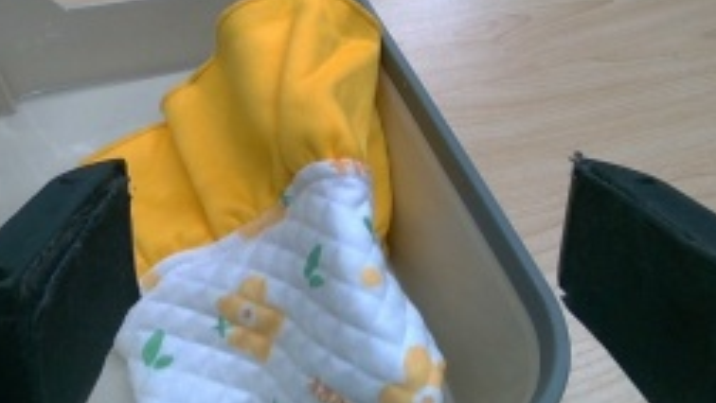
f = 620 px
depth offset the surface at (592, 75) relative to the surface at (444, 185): 16.6 cm
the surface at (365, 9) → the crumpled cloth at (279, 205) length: 8.5 cm
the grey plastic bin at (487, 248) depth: 21.8 cm
